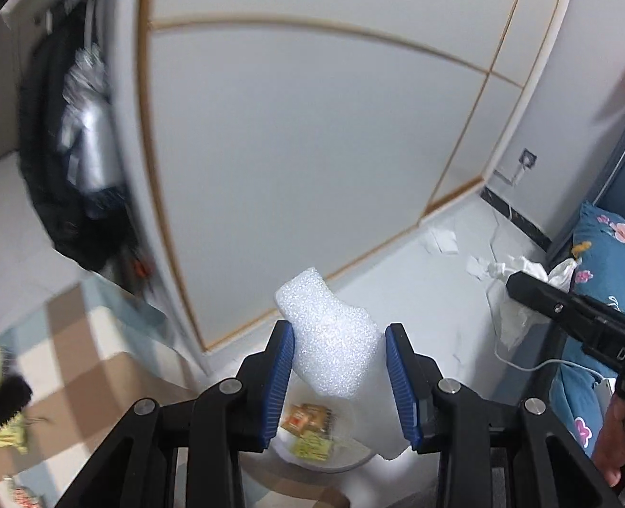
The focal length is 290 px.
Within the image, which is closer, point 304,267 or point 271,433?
point 271,433

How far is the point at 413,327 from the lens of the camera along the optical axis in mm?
803

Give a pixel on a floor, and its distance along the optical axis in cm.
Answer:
(443, 240), 109.8 cm

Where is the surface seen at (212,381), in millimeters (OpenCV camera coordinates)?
(-243, 300, 624)

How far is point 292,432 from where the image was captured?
0.54 metres

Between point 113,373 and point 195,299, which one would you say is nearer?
point 113,373

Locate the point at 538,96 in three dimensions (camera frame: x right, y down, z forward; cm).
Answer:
(106.7, -77.8, 94.8)

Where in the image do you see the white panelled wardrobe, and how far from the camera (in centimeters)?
(314,125), 36.1 centimeters

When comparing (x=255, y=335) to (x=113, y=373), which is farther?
(x=255, y=335)

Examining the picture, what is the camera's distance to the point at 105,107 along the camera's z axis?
273mm

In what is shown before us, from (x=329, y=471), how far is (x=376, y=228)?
56.7 cm

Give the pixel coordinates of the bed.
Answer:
[624,268]

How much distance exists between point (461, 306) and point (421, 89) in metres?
0.71

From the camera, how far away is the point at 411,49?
0.36 meters

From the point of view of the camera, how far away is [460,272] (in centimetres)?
98.8

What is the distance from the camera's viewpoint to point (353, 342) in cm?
9.9

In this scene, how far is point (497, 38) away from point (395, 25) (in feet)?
1.43

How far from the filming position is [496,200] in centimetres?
136.0

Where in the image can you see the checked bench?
[86,354]

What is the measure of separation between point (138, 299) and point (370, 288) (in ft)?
2.16

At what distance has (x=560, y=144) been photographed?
0.96 metres
